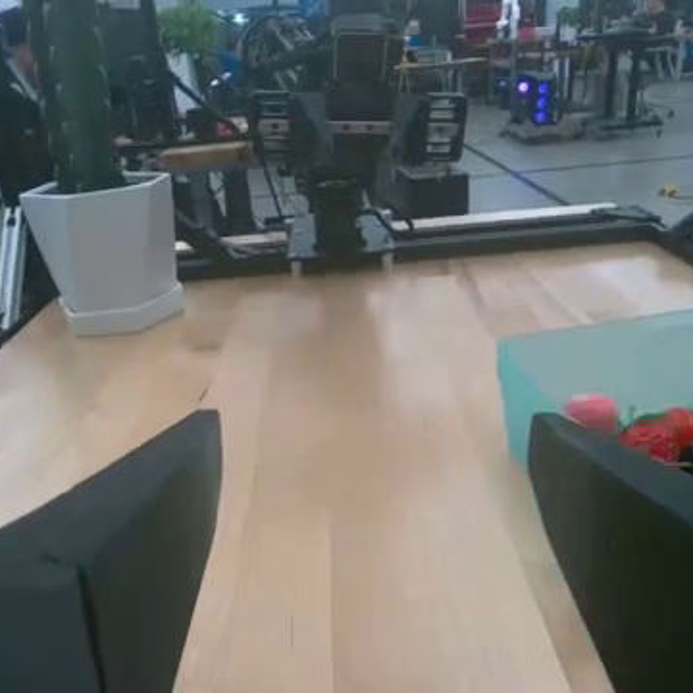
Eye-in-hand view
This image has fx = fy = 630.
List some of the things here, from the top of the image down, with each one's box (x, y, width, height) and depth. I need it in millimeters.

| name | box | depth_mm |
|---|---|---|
| green cactus | [23, 0, 102, 194] | 540 |
| white hexagonal pot | [19, 173, 164, 164] | 594 |

